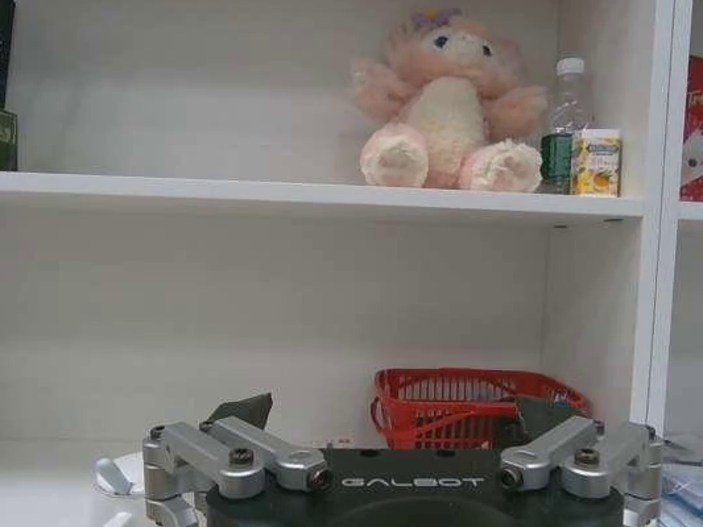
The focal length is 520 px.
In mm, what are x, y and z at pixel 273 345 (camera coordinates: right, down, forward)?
(-112, 119, 743)

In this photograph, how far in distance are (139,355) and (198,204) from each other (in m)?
0.289

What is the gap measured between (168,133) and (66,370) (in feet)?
1.202

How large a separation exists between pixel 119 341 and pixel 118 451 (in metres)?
0.150

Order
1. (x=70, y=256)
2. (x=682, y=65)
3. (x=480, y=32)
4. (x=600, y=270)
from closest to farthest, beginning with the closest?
(x=682, y=65) → (x=600, y=270) → (x=480, y=32) → (x=70, y=256)

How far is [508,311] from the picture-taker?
753mm

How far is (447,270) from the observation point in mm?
749

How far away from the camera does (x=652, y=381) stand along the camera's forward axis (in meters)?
0.516

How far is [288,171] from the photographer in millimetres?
741

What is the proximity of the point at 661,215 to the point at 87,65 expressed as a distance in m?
0.747

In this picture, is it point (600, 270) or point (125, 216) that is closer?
point (600, 270)

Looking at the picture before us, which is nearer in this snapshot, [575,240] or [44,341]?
[575,240]

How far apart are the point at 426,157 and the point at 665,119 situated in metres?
0.244

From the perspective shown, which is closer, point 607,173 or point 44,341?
point 607,173

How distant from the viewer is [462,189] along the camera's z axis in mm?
583

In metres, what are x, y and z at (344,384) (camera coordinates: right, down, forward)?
(-0.009, 0.176, 0.747)

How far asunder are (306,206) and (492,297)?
0.345 m

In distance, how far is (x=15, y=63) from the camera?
0.729 meters

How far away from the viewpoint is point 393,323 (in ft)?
2.454

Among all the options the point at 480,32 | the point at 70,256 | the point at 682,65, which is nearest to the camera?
the point at 682,65

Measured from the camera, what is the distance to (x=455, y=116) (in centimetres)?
61.2

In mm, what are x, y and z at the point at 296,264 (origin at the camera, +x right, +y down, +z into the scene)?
(-79, 1, 743)

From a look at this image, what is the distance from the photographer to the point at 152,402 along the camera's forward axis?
741 mm
